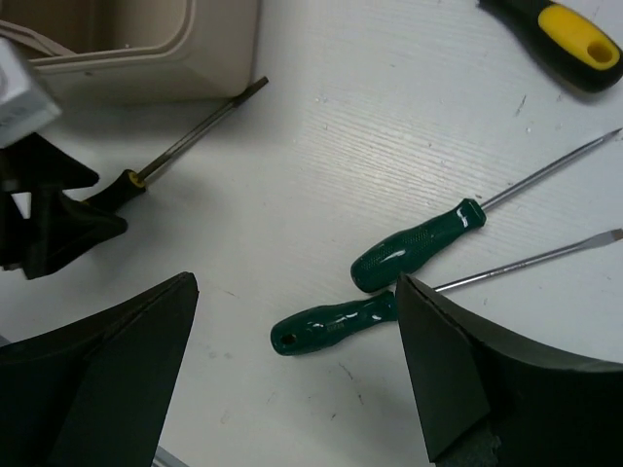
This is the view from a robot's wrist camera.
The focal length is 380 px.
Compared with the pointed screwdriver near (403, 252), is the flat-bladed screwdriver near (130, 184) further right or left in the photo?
left
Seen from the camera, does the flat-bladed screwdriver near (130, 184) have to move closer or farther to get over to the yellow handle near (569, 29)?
closer
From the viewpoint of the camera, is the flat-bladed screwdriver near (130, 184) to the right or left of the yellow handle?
left
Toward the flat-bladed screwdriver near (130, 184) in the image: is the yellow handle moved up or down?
down
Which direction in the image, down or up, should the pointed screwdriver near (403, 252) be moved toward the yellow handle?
up
